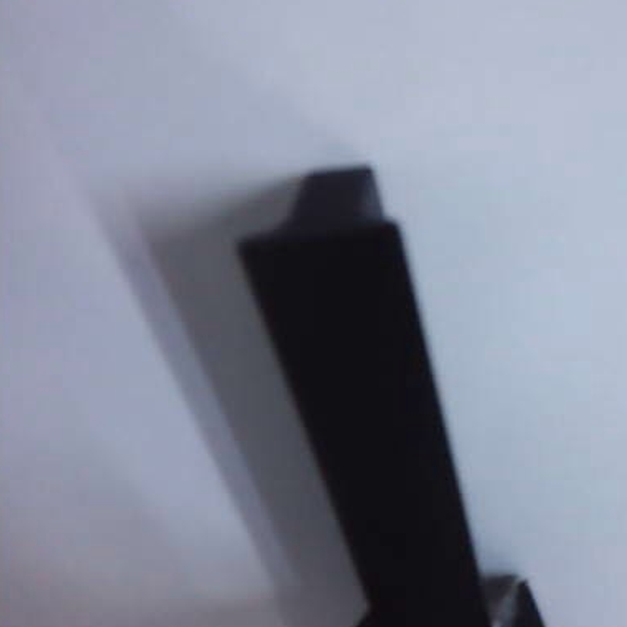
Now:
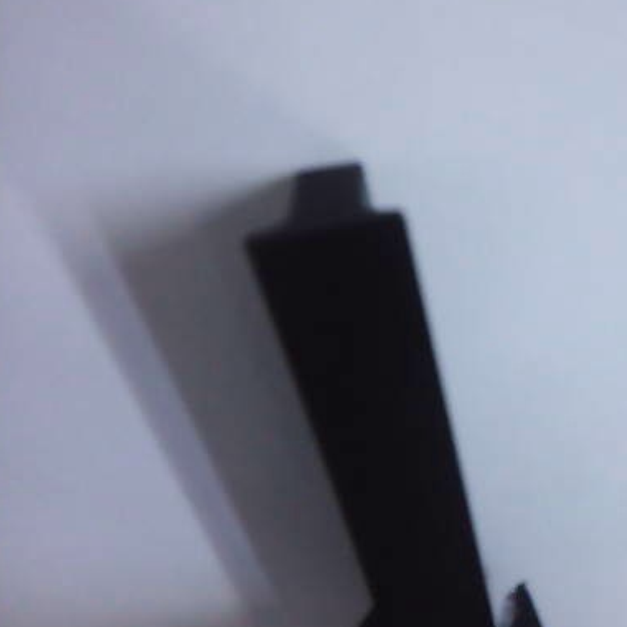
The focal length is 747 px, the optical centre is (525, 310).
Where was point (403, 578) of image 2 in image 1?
on the gripper
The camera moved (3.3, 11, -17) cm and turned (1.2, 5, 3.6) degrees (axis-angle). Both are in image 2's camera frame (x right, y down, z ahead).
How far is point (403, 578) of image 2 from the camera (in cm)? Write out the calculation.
Match in image 1: it moves with the camera, so can't triangulate
Estimated depth ≈ 7.7 cm
